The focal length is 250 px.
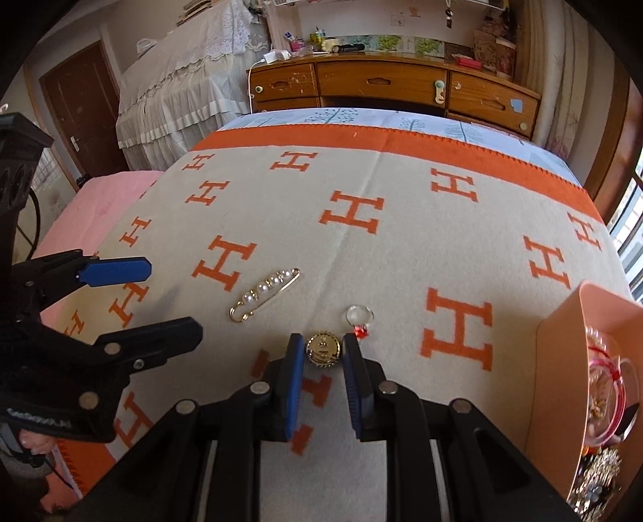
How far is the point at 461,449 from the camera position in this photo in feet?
0.156

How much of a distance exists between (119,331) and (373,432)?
0.106 metres

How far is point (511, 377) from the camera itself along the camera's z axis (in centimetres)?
10.1

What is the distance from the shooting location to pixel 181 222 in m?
0.225

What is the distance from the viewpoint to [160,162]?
1298 millimetres

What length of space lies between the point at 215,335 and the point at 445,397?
0.463 ft

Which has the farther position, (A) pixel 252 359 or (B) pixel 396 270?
(B) pixel 396 270

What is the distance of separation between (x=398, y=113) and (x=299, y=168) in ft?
0.766

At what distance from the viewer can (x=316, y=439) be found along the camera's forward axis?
0.104 meters

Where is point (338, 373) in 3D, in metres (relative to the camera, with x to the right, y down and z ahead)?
(0.009, 0.051, 0.123)

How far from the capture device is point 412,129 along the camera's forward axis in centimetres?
28.7

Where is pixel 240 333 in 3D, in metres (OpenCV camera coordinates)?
(-0.051, 0.035, 0.144)

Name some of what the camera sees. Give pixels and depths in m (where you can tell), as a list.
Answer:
- gold pearl pin (265, 294): 0.157 m
- red stone (361, 332)
- orange box (563, 361)
- round gold brooch (324, 349): 0.124 m

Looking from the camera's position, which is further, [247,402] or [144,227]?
[144,227]

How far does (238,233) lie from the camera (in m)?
0.196

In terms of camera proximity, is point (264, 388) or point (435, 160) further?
point (435, 160)

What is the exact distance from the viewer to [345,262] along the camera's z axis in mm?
164

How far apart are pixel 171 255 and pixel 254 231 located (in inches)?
3.38
